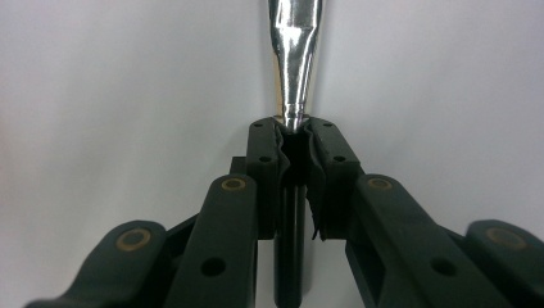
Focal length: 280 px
i need the depth for pixel <379, 107>
(Unit: centimeters) Roughly is fine. Answer in a sentence.
The camera is separated from pixel <379, 107> by 10 cm.
If I'm looking through this camera, how far away is the makeup brush seen at <295, 71> in centimeters? Roughly is fine. Answer in a sentence.
The camera is separated from the makeup brush seen at <295, 71> by 9 cm.
what depth is pixel <368, 209> at
(Unit: centimeters) Roughly is fine. Answer in a sentence.
The distance between the camera and pixel <368, 209> comes out to 7 cm.
Pixel <145, 271> and pixel <217, 145>: how much farther off is the second one in centimeters? Roughly is fine. Answer in a sentence.
Subtracting the depth of pixel <145, 271> from that of pixel <217, 145> gives 6 cm.
What distance separates pixel <261, 53> from the camera in centimeters? Roughly is fine. Answer in a sentence.
The z-distance from the camera to pixel <261, 53> is 10 cm.
